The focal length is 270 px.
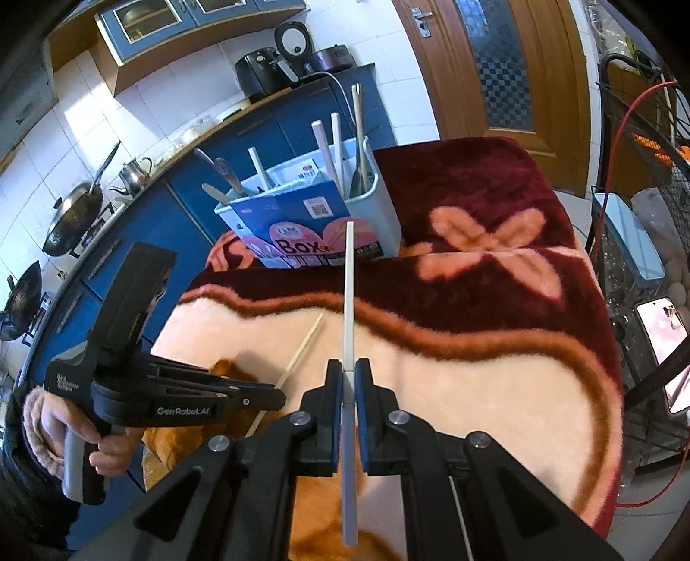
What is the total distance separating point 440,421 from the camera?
156 mm

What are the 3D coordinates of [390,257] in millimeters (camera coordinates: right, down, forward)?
(46, -44, 272)

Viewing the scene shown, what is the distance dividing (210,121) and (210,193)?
96.1 centimetres

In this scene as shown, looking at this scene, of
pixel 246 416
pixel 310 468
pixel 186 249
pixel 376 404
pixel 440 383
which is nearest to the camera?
pixel 310 468

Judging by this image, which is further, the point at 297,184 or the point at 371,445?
the point at 297,184

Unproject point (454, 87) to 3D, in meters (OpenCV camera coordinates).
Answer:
(0.539, -1.054, 0.915)

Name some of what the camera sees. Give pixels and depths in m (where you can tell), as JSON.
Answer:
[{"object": "cream chopstick", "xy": [301, 349], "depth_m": 0.238}, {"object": "wire rack", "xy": [674, 188]}, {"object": "phone", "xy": [664, 341]}, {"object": "plush blanket", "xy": [475, 380], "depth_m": 0.163}, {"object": "box", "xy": [311, 216], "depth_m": 0.231}, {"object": "white chopstick", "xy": [348, 302]}]

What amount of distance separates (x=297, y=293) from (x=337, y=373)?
19.0cm

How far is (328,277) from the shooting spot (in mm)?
285

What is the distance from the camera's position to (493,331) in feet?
0.59

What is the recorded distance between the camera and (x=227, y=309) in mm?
322

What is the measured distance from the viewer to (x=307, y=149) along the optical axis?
0.96 metres

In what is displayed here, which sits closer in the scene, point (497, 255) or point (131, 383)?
point (131, 383)

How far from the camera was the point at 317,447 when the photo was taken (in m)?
0.07

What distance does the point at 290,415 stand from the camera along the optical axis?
78 mm

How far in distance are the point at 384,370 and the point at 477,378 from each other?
0.233 feet

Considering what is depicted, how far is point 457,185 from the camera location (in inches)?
12.24

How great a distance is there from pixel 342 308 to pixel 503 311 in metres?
0.14
